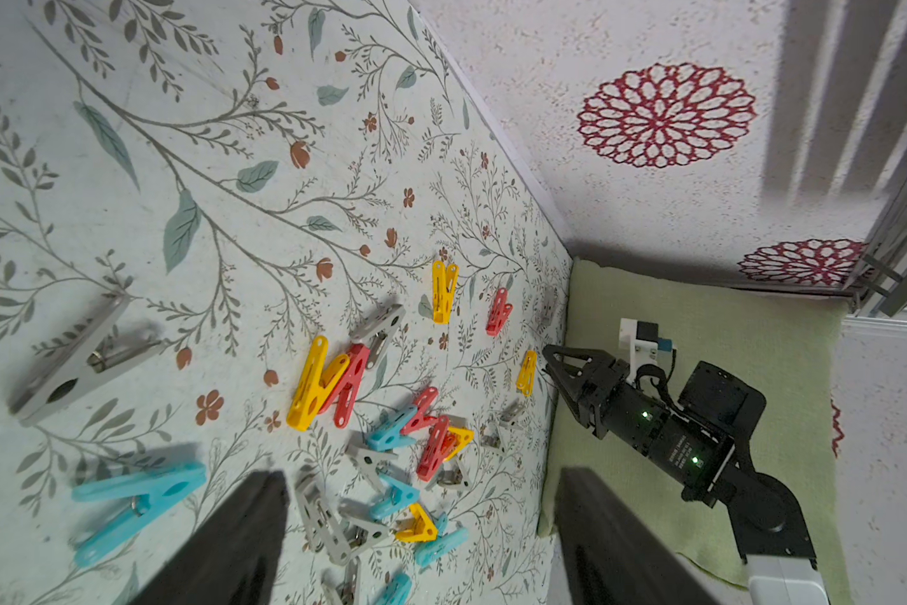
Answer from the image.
### To center the teal clothespin at (404, 493) on the gripper's axis, what sideways and vertical motion is required?
Shift 0.023 meters to the left and 0.248 meters down.

### left or right to line up w/ the grey clothespin at (82, 371)?
Left, that's it.

### From the tips of the fingers, how far is it to the teal-blue clothespin at (154, 490)?
Around 0.179 meters to the teal-blue clothespin at (154, 490).

